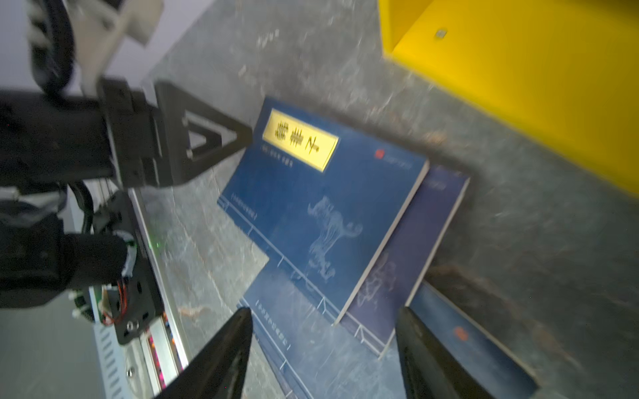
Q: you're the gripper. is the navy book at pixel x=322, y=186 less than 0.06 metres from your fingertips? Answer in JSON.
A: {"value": false}
